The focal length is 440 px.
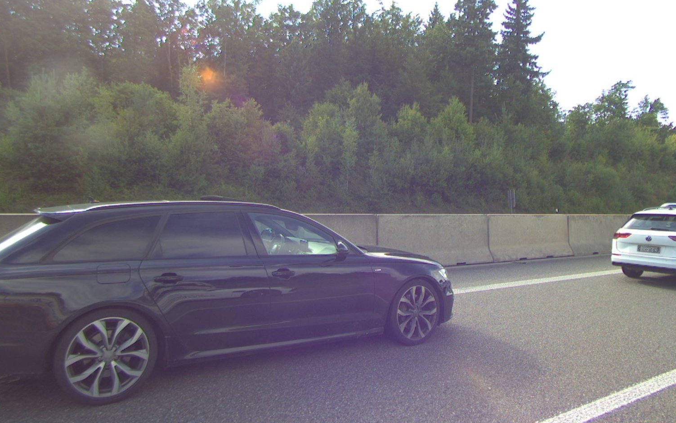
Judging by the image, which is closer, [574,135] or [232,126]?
[232,126]

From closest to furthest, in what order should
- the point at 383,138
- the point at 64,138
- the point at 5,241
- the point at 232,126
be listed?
the point at 5,241
the point at 64,138
the point at 232,126
the point at 383,138

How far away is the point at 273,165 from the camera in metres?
31.8

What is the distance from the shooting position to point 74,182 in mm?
25279

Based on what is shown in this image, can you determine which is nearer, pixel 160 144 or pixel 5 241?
pixel 5 241

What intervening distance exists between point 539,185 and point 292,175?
3027 centimetres

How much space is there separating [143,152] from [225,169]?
232 inches

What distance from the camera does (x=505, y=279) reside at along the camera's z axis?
329 inches

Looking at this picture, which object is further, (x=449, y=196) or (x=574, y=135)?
(x=574, y=135)

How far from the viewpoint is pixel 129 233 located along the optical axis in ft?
11.3

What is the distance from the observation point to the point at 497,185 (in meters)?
45.7

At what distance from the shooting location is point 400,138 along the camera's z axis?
43574 millimetres

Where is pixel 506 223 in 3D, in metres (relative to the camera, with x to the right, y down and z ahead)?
(4.48, 0.30, 11.87)

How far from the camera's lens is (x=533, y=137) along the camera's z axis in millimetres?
59383

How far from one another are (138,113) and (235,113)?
648 centimetres

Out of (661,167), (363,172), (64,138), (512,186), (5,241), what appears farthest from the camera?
(661,167)

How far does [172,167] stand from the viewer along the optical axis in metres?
27.6

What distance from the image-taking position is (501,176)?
4583cm

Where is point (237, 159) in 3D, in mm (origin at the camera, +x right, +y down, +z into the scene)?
(-7232, -3566, 31459)

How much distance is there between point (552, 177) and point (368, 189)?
101 ft

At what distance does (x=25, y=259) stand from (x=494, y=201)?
4416 centimetres

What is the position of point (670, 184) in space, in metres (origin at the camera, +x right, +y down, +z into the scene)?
(48.91, -3.89, 65.88)

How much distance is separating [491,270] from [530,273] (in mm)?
732
